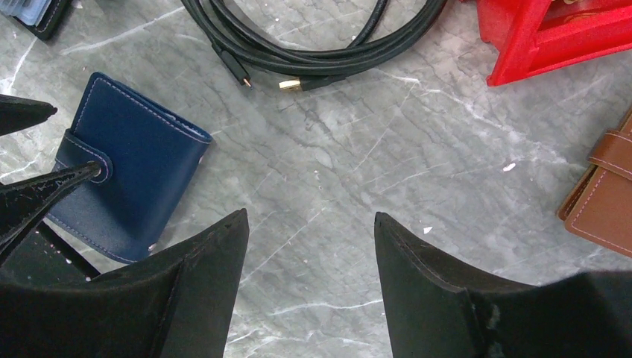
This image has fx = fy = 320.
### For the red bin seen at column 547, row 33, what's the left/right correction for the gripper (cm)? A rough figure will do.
Right: 11 centimetres

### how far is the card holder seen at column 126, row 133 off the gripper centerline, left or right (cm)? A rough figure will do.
Left: 11 centimetres

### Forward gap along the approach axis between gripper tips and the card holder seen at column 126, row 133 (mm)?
Approx. 63 millimetres

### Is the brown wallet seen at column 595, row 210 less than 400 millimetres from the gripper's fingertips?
Yep

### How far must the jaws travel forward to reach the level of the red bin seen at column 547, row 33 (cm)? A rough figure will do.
Approx. 6 centimetres

